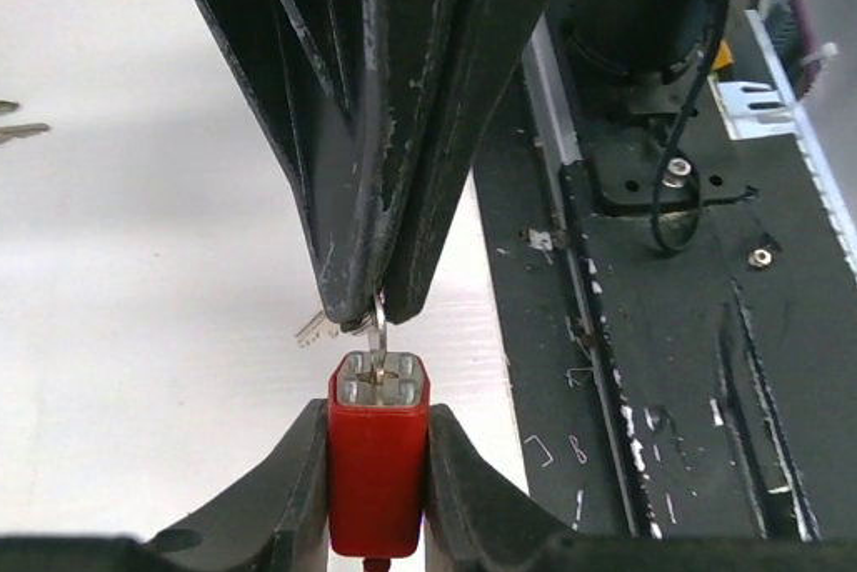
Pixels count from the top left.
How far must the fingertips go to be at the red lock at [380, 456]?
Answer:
around 35 millimetres
